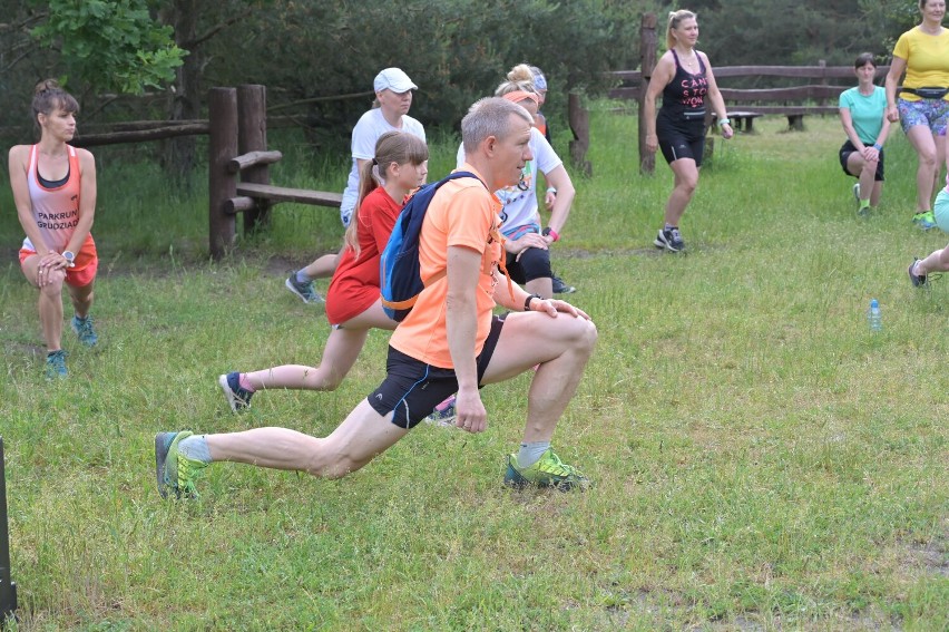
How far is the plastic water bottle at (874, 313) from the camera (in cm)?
759.0
